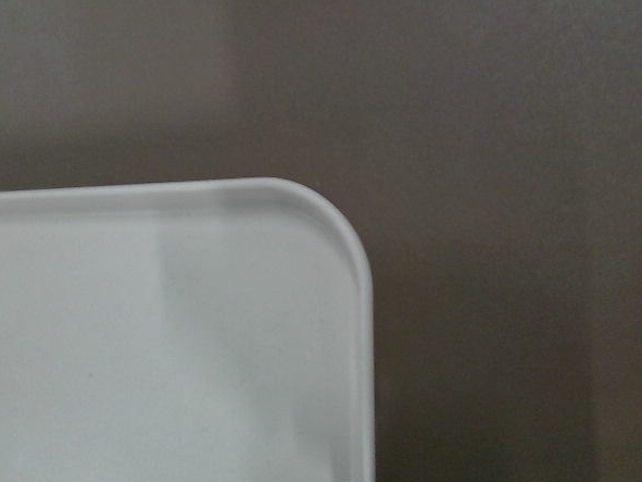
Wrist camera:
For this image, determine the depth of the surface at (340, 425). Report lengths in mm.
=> Approximately 172 mm.
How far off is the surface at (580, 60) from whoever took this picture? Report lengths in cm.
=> Approximately 16.5 cm.
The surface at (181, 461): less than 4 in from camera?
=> No.
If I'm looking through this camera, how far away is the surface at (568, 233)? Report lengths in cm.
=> Approximately 16.9 cm.
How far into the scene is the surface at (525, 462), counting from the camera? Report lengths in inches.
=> Approximately 7.0 in.
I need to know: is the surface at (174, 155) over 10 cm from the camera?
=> Yes.
